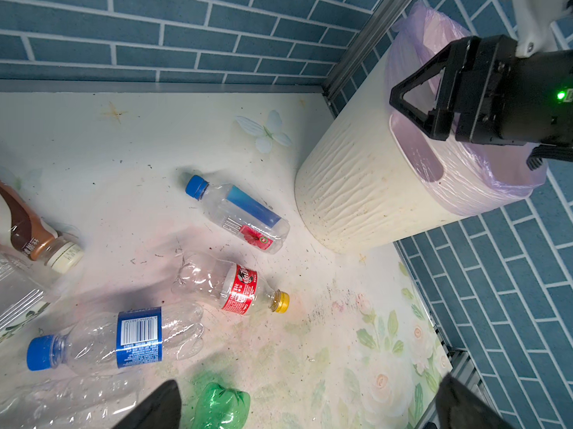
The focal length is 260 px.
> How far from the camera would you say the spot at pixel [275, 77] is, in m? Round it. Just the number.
0.63
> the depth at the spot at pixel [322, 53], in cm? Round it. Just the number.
62
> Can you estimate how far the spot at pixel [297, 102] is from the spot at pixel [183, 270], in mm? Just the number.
449
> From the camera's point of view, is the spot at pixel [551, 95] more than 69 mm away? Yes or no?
Yes.
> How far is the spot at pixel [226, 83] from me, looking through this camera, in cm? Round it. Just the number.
58
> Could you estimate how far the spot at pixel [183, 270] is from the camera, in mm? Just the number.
348
